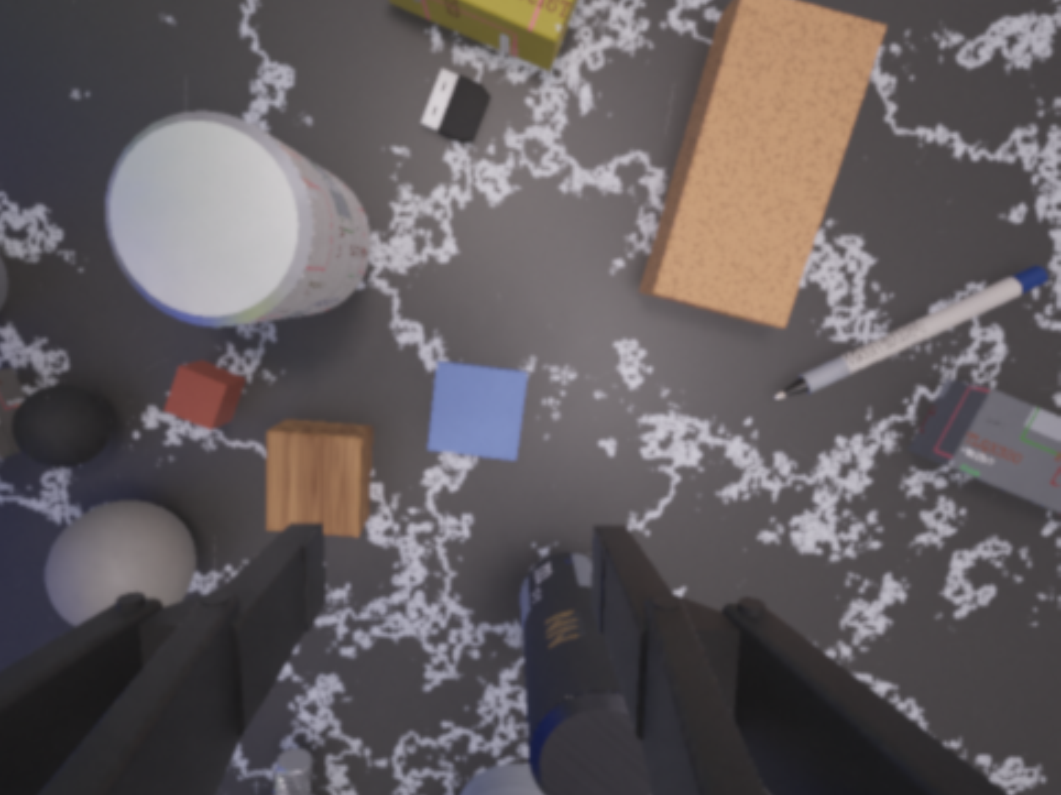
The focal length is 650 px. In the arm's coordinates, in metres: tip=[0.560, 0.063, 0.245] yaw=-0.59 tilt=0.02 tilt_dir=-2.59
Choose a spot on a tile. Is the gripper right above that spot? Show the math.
Tile: at (476, 410)
Where the gripper would land: (483, 418)
Error right in the picture ≈ -0.004 m
Error up in the picture ≈ 0.004 m
Picture right, in the arm's axes = (cos(yaw), sin(yaw)) = (cos(-0.59), sin(-0.59)) = (0.831, -0.556)
Picture up, in the arm's axes = (-sin(yaw), cos(yaw)) = (0.556, 0.831)
Move = error right * picture right + error up * picture up = -0.004 * (0.831, -0.556) + 0.004 * (0.556, 0.831) = (-0.001, 0.006) m
Goal = tip + move = (0.560, 0.063) + (-0.001, 0.006) = (0.559, 0.069) m
Length of the move = sqrt((-0.001)^2 + 0.006^2) = 0.006 m
Lined up (within 0.02 m)? 0.006 < 0.02, so yes
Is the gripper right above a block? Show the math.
Block: at (320, 476)
Where the gripper would land: (483, 418)
Error right in the picture ≈ -0.081 m
Error up in the picture ≈ -0.027 m
Picture right, in the arm's axes = (cos(yaw), sin(yaw)) = (cos(-0.59), sin(-0.59)) = (0.831, -0.556)
Picture up, in the arm's axes = (-sin(yaw), cos(yaw)) = (0.556, 0.831)
Move = error right * picture right + error up * picture up = -0.081 * (0.831, -0.556) + (-0.027) * (0.556, 0.831) = (-0.082, 0.023) m
Goal = tip + move = (0.560, 0.063) + (-0.082, 0.023) = (0.478, 0.086) m
Length of the move = sqrt((-0.082)^2 + 0.023^2) = 0.085 m
Lined up (within 0.02 m)? 0.085 >= 0.02, so no
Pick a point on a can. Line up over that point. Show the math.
Can: at (575, 699)
Where the gripper would land: (483, 418)
Error right in the picture ≈ 0.038 m
Error up in the picture ≈ -0.079 m
Picture right, in the arm's axes = (cos(yaw), sin(yaw)) = (cos(-0.59), sin(-0.59)) = (0.831, -0.556)
Picture up, in the arm's axes = (-sin(yaw), cos(yaw)) = (0.556, 0.831)
Move = error right * picture right + error up * picture up = 0.038 * (0.831, -0.556) + (-0.079) * (0.556, 0.831) = (-0.012, -0.087) m
Goal = tip + move = (0.560, 0.063) + (-0.012, -0.087) = (0.548, -0.024) m
Length of the move = sqrt((-0.012)^2 + (-0.087)^2) = 0.088 m
Lined up to begin with (within 0.02 m)? 0.088 >= 0.02, so no
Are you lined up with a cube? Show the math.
Cube: at (205, 395)
Where the gripper would land: (483, 418)
Error right in the picture ≈ -0.138 m
Error up in the picture ≈ 0.014 m
Picture right, in the arm's axes = (cos(yaw), sin(yaw)) = (cos(-0.59), sin(-0.59)) = (0.831, -0.556)
Picture up, in the arm's axes = (-sin(yaw), cos(yaw)) = (0.556, 0.831)
Move = error right * picture right + error up * picture up = -0.138 * (0.831, -0.556) + 0.014 * (0.556, 0.831) = (-0.107, 0.088) m
Goal = tip + move = (0.560, 0.063) + (-0.107, 0.088) = (0.453, 0.151) m
Length of the move = sqrt((-0.107)^2 + 0.088^2) = 0.139 m
Lined up (within 0.02 m)? 0.139 >= 0.02, so no
